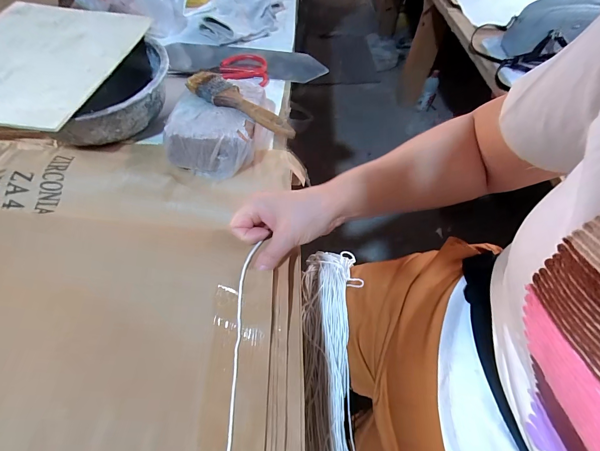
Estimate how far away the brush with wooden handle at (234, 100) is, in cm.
40.6
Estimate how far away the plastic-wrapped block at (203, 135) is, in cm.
41.4
